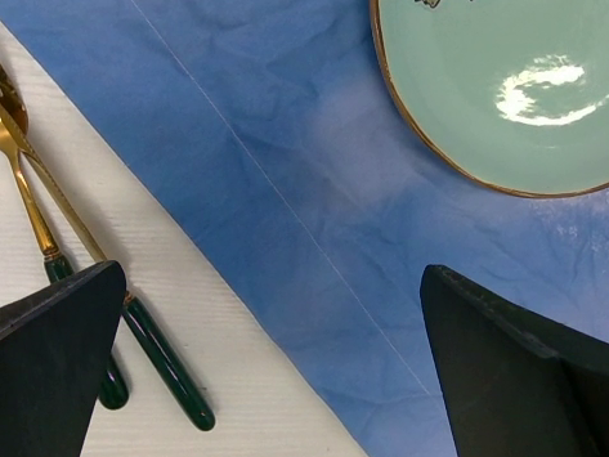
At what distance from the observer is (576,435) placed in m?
0.071

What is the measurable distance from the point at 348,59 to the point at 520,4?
0.298 feet

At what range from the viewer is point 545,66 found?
0.255m

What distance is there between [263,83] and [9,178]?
12.3 cm

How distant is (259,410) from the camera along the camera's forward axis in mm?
273

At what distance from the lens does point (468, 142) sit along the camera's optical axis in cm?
25.4

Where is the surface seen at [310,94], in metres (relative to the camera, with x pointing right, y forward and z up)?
(0.003, 0.237, 0.064)

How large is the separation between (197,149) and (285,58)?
5.9cm

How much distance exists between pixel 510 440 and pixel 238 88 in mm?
185

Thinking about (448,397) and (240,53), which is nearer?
(448,397)

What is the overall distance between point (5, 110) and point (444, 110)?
0.203m

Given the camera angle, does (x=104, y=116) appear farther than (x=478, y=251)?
No

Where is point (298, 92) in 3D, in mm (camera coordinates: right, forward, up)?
(-3, 236, 64)

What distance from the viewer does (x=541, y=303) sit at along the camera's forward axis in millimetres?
290

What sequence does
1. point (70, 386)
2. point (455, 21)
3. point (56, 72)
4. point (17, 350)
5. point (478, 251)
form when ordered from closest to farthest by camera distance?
point (17, 350)
point (70, 386)
point (56, 72)
point (455, 21)
point (478, 251)

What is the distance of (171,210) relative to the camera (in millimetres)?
238

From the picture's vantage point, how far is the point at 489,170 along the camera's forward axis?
254 mm

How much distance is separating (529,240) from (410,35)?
13.0 centimetres

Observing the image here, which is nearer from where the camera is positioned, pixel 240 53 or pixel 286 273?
pixel 240 53

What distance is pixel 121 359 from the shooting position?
0.251 m

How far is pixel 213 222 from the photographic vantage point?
0.797 feet

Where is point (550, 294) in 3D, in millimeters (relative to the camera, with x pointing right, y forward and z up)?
(140, 290, -37)

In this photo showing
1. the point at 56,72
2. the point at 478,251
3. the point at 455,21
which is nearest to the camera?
the point at 56,72
